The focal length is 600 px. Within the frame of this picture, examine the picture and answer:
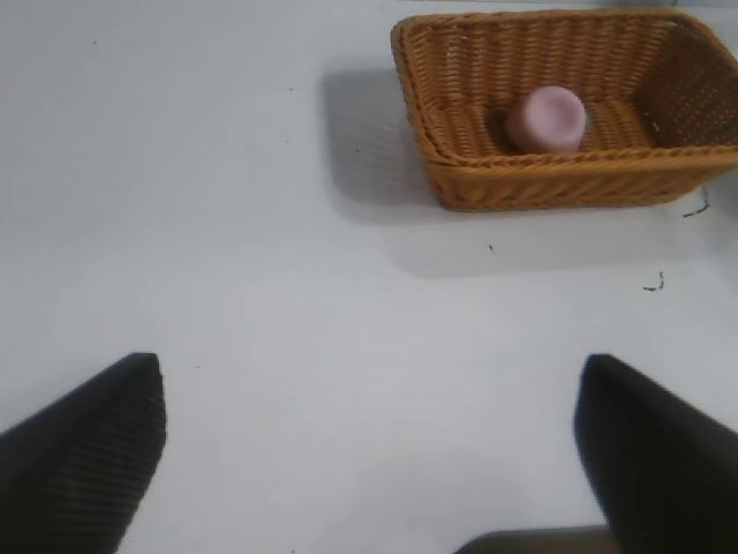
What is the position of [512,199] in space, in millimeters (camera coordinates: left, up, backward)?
(-95, 44, -416)

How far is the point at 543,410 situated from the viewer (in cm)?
35.3

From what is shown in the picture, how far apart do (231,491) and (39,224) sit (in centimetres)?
22.8

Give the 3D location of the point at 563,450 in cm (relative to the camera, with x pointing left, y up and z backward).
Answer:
(-10.6, -10.7, -34.0)

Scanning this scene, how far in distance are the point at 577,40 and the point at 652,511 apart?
45.0 cm

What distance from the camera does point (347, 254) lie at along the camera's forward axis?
0.408 meters

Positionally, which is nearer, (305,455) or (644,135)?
(305,455)

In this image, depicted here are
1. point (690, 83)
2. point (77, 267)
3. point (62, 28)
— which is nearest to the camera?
point (77, 267)

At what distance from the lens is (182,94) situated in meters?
0.489

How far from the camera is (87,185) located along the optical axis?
42.7 centimetres

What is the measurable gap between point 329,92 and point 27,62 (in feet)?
0.817

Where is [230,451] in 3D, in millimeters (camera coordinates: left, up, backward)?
(79, -103, -324)

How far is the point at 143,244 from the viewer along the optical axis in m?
0.401

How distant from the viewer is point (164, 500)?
0.307 metres

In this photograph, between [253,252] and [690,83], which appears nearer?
[253,252]

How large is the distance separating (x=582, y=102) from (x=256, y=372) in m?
0.347

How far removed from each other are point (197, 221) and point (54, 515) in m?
0.345

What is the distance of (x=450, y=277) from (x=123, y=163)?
253 mm

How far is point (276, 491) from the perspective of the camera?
31.4 centimetres

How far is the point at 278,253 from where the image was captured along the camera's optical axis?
404 millimetres

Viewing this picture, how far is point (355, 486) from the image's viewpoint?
31.8 cm

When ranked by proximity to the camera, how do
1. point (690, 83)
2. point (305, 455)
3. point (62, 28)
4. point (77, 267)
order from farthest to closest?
point (62, 28), point (690, 83), point (77, 267), point (305, 455)

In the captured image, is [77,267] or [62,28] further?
[62,28]
